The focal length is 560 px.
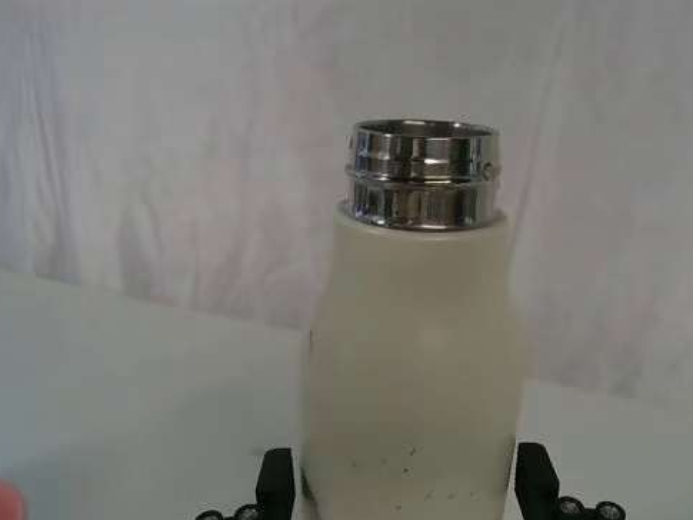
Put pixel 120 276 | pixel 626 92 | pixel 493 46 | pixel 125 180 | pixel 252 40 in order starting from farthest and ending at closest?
pixel 120 276, pixel 125 180, pixel 252 40, pixel 493 46, pixel 626 92

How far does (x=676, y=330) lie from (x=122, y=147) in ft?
1.897

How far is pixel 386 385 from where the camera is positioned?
0.131 m

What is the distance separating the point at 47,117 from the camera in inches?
25.97

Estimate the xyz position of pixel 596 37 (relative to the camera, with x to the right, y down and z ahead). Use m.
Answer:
(0.187, -0.167, 0.414)

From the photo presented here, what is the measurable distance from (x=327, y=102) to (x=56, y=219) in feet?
1.276

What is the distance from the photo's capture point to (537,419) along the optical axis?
39.7 cm

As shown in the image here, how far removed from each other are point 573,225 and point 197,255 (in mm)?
394

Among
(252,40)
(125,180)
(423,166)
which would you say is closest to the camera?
(423,166)

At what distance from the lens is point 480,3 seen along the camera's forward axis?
1.454ft

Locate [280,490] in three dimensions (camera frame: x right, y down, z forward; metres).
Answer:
(-0.018, 0.064, 0.155)

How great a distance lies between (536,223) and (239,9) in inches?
13.09

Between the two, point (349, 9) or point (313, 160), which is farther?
point (313, 160)

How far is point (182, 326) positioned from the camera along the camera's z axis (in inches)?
21.43

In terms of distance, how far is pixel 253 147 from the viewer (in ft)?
1.853

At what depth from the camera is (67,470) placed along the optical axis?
354mm

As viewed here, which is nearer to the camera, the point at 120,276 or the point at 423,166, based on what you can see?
the point at 423,166

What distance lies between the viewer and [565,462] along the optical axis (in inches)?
13.85

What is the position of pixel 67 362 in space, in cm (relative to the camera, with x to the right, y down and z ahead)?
(-23.2, 8.6, 48.1)

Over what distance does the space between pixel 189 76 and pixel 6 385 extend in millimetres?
324

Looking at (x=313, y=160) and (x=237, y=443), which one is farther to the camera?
(x=313, y=160)

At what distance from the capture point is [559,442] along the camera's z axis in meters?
0.371

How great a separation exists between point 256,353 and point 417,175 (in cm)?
39.3
